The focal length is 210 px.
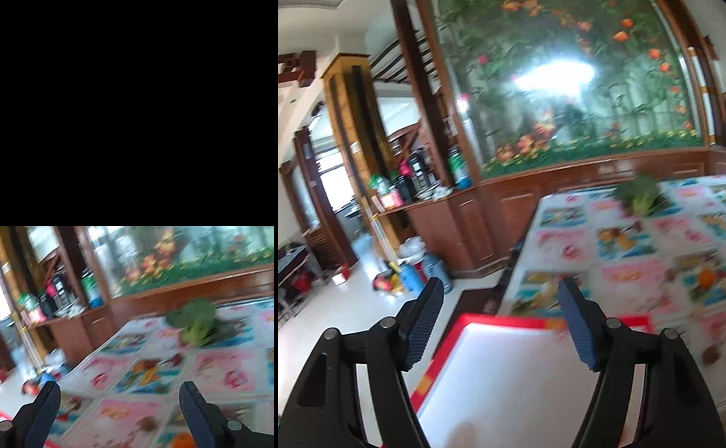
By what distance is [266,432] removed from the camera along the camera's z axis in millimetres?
197

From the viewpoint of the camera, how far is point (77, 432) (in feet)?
1.03

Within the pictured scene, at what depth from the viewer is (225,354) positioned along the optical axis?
0.39 metres

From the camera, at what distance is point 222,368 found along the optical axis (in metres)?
0.35

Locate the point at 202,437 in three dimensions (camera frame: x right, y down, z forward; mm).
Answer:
(28, 43, 78)

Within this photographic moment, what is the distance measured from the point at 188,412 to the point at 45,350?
2248mm

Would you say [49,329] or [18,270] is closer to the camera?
[18,270]

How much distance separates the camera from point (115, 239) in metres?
1.40

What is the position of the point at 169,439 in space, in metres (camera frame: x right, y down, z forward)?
(0.046, 0.137, 0.251)

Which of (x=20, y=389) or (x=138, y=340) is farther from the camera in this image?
(x=20, y=389)

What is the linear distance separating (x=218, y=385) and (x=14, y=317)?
7.422 ft

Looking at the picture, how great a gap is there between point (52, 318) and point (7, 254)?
0.95m

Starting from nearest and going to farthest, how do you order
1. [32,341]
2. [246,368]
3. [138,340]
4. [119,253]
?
1. [246,368]
2. [138,340]
3. [119,253]
4. [32,341]

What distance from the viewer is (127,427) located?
0.978ft

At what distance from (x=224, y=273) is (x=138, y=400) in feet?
3.57

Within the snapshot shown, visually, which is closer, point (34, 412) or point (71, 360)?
point (34, 412)

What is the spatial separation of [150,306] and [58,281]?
957 mm

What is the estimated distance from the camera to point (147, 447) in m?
0.25

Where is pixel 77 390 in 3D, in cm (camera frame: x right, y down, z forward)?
(-13.0, 11.9, 44.0)

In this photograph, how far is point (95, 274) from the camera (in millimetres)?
1506

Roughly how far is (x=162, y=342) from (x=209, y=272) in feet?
2.96

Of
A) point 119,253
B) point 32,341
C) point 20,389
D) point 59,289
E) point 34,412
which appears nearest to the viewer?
point 34,412

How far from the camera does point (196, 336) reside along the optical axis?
17.45 inches
